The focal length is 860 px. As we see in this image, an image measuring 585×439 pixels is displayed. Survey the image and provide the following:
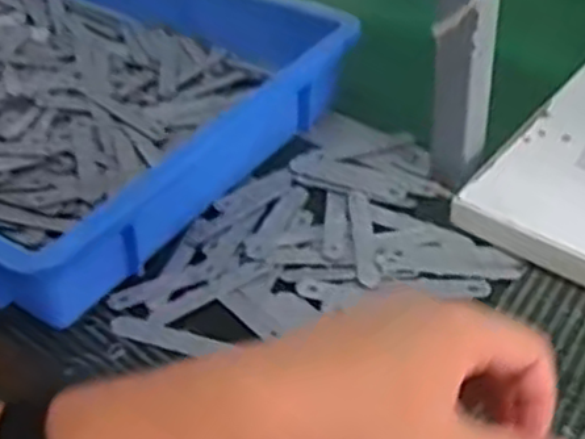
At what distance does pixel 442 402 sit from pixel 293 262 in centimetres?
26.0

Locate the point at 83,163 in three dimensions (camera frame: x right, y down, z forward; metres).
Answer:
(-0.170, -0.045, 0.683)

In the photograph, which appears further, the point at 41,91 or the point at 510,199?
the point at 41,91

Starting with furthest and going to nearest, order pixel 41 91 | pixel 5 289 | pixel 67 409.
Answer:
pixel 41 91, pixel 5 289, pixel 67 409

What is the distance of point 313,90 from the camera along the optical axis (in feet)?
2.250

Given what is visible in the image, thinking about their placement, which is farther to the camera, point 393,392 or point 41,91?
point 41,91

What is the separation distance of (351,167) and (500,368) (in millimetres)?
324

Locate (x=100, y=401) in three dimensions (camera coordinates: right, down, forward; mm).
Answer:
(-79, 74, 352)

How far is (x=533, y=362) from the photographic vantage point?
0.396 m

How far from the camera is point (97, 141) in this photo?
700 millimetres

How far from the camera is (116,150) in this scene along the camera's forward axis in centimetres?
69.0

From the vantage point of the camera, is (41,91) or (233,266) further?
(41,91)

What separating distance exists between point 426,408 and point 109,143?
1.385 ft

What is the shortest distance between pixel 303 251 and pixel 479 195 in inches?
5.16

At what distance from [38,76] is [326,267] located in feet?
1.178

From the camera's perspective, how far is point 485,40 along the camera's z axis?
58.7cm

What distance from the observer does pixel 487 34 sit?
58.5 centimetres

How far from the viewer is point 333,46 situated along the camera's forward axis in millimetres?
699

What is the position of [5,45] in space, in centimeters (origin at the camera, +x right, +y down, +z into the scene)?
(-28.8, -17.5, 83.1)

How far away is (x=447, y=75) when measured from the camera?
0.604 m

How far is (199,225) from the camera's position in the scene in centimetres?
64.5

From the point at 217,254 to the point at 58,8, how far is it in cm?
43.0

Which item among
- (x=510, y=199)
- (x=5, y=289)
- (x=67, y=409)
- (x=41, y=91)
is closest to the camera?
(x=67, y=409)
